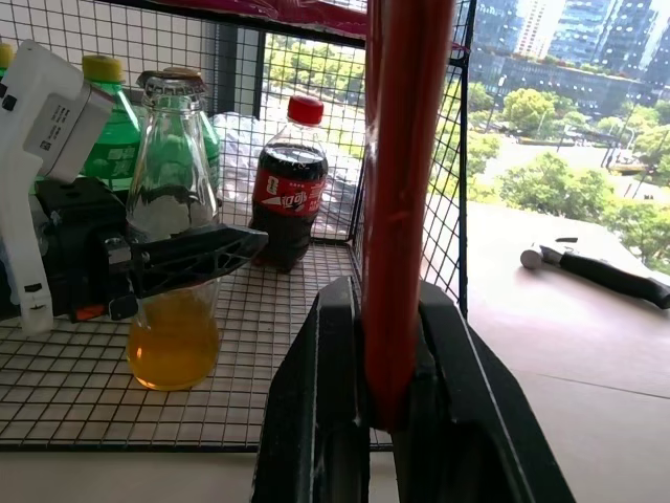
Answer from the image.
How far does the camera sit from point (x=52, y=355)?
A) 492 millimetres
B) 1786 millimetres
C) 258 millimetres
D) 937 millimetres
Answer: C)
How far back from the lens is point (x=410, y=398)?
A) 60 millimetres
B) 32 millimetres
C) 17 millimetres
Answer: A)
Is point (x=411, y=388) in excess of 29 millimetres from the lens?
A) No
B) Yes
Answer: B)
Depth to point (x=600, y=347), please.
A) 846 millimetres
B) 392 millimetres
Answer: B)
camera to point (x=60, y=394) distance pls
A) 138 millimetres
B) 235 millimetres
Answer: B)
